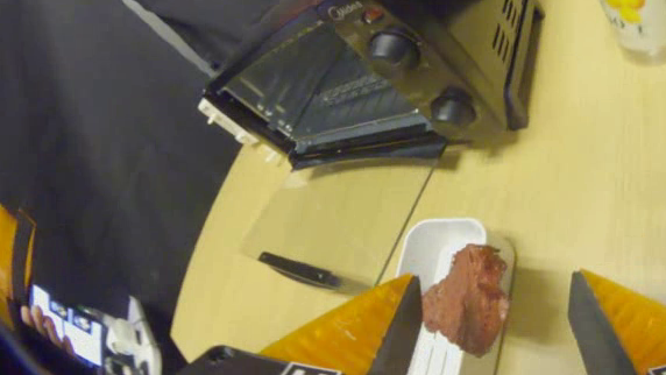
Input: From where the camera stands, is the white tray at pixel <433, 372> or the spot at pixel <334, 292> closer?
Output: The white tray at pixel <433, 372>
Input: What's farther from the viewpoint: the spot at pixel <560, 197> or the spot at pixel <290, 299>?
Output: The spot at pixel <290, 299>
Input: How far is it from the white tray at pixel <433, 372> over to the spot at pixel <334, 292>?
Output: About 0.155 meters
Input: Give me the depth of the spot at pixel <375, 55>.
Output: About 0.246 meters
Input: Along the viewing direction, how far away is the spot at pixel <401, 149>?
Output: About 0.365 meters
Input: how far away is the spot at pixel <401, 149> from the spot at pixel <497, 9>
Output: About 0.180 meters
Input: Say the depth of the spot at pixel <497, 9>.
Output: About 0.279 meters
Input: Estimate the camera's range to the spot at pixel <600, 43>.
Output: About 0.262 meters
